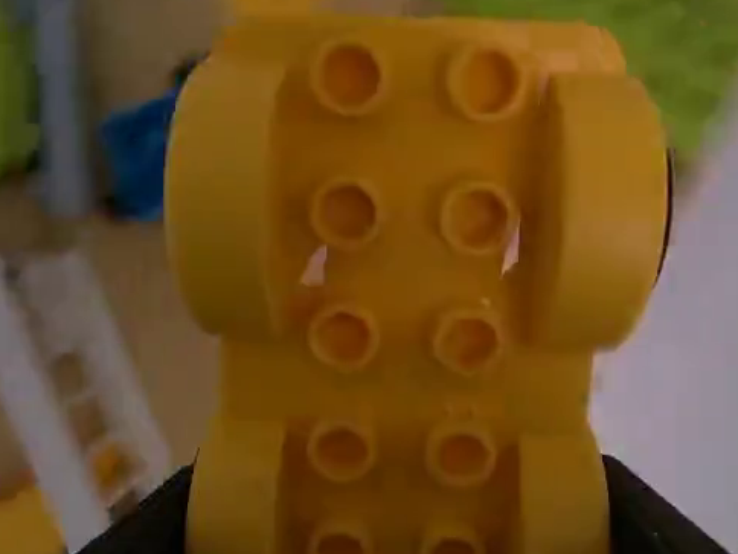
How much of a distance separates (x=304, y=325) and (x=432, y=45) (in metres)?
0.039

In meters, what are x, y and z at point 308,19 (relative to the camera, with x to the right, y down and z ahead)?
(-0.008, -0.033, 0.075)

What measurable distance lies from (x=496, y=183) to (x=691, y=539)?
0.150 ft

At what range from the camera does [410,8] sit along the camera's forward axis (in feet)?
0.649

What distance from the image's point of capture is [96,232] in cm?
20.9

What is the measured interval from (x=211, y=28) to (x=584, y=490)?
18.8 cm

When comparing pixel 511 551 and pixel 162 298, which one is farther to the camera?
pixel 162 298

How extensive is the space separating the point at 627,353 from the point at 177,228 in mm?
177

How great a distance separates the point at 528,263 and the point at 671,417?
6.47 inches

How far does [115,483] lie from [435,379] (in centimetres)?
15.7

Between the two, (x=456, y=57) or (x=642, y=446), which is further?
(x=642, y=446)

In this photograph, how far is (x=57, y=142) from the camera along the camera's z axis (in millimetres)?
180

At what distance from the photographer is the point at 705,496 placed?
0.672 feet

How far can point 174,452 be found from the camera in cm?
21.0

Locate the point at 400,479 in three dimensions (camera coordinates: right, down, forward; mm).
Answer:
(4, 28, 81)

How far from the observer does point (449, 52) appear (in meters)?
0.072

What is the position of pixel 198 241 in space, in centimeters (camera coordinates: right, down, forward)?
(-2.0, -0.4, 7.1)

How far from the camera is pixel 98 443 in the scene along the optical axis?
0.646 feet

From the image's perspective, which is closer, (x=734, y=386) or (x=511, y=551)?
(x=511, y=551)

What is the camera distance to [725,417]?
203mm

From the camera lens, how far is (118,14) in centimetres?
20.4
